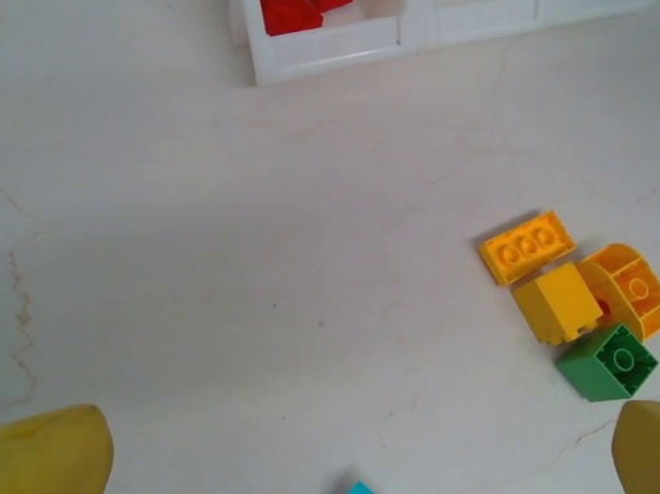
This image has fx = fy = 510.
What's the length of the vector from the orange lego at (536, 243) to the green brick at (606, 363)?
Answer: approx. 8.7 cm
Teleop here, how wide is the orange lego at (536, 243) so I can set the jaws?
Answer: approx. 3.1 cm
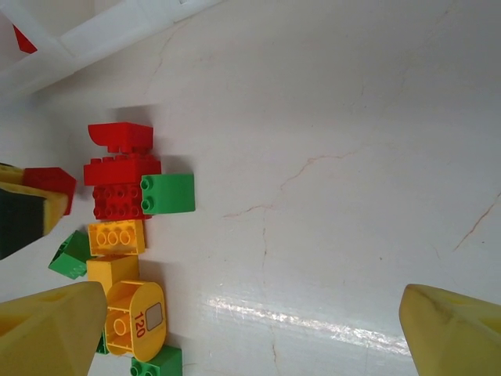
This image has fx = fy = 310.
What's the length of the vector from the green lego at (167, 192) to the green brick at (72, 256)?
Answer: approx. 13.4 cm
Teleop here, how wide is the green lego at (167, 192) so I can set the jaws?
Answer: approx. 4.1 cm
